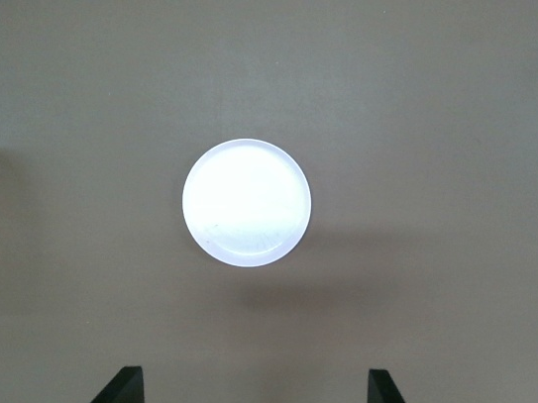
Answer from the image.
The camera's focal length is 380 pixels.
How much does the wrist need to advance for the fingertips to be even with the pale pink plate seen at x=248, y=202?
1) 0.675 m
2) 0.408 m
2) 0.408 m
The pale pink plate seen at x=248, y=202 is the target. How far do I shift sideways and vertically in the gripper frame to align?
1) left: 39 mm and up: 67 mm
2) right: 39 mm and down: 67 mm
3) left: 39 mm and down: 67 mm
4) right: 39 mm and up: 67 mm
1) left: 39 mm and up: 67 mm
